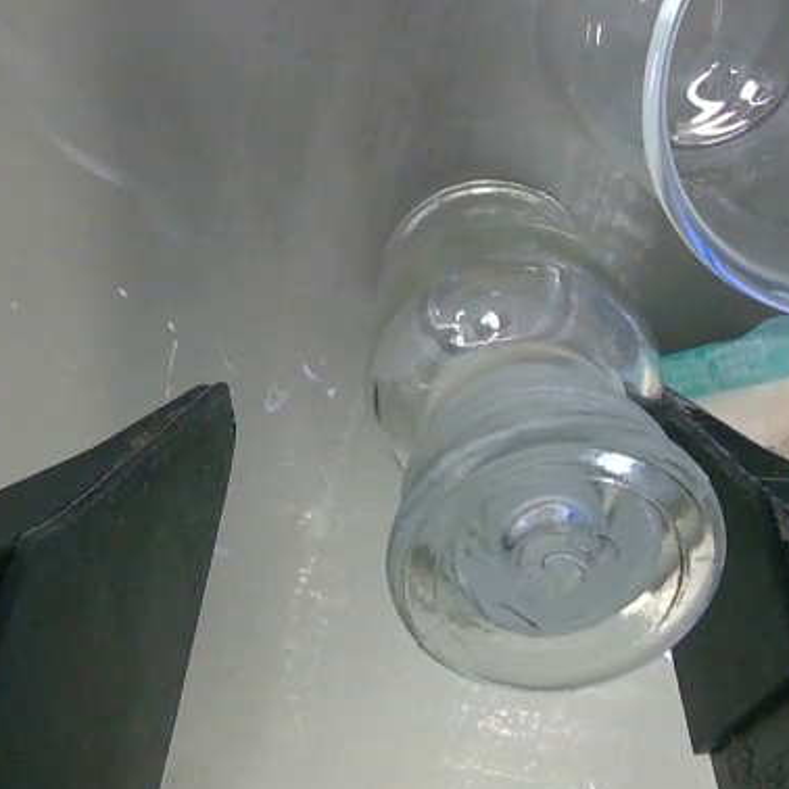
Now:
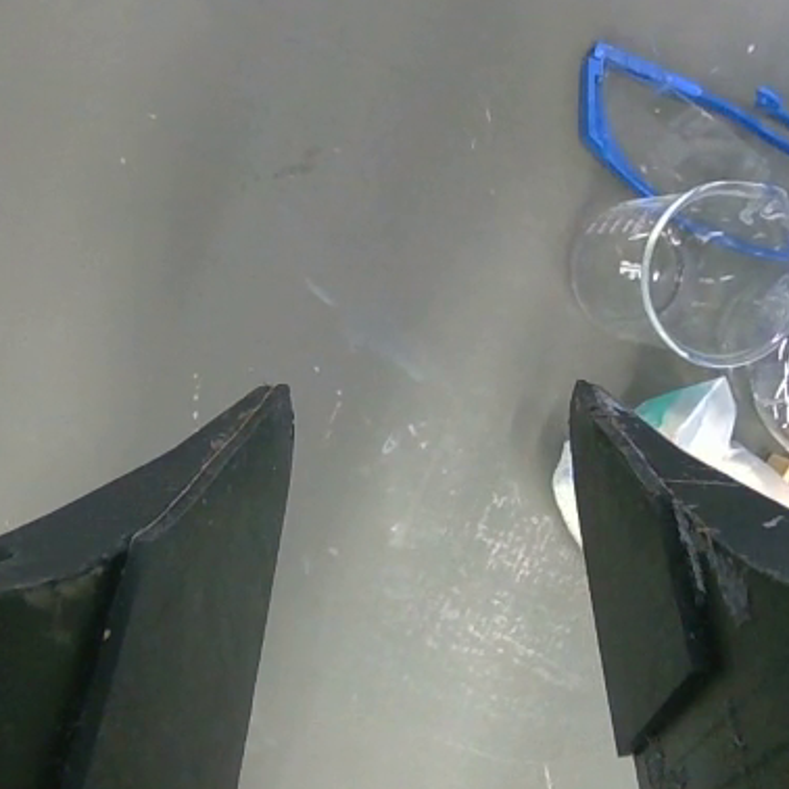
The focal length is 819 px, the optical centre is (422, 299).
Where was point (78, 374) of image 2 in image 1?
out of view
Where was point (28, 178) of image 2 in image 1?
out of view
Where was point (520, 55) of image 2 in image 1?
out of view
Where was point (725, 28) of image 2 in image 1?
out of view
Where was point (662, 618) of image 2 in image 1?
on the gripper
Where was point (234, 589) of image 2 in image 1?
on the gripper
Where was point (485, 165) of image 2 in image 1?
out of view
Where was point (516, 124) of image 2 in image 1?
out of view
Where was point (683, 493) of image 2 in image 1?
on the gripper
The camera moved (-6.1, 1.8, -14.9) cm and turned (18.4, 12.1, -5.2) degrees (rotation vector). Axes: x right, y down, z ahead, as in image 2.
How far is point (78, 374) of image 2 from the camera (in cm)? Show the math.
In image 1: out of view, so can't triangulate
Depth by eye ≈ 28.1 cm
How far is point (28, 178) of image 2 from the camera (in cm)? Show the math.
In image 1: out of view, so can't triangulate
Depth by eye ≈ 27.4 cm
